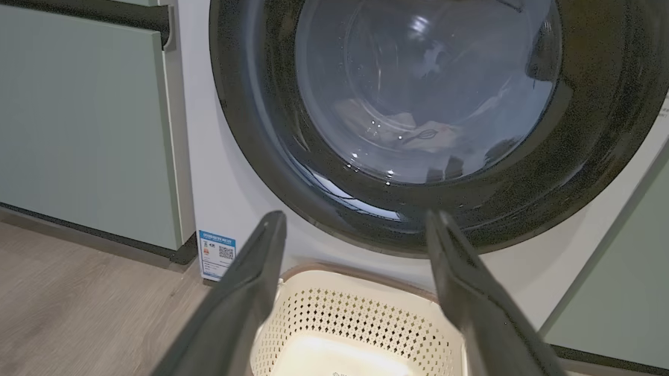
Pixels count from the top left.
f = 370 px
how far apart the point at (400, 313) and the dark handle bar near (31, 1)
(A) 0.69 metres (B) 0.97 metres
A

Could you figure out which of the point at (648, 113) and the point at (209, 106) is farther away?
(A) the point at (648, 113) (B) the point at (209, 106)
B

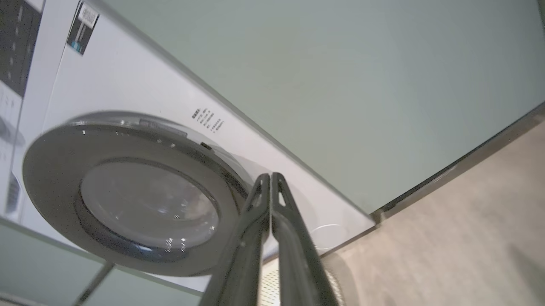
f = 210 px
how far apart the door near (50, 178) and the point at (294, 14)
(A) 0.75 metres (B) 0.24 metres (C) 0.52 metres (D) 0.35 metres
C

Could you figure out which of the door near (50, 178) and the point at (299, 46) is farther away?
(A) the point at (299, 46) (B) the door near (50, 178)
B

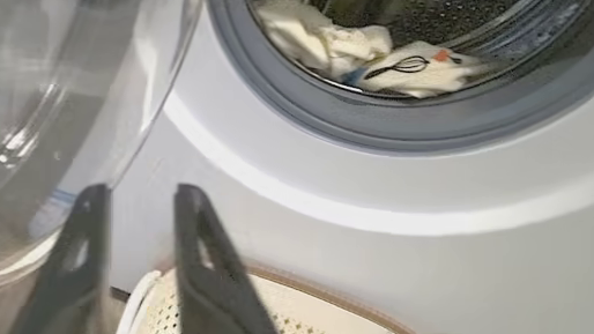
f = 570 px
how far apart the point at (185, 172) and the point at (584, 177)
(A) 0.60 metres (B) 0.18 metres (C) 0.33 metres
C

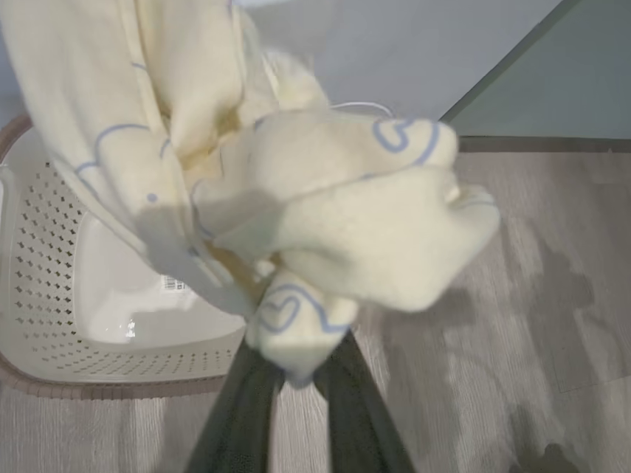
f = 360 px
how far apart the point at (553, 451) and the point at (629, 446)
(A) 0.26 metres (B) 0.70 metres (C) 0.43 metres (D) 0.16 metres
D

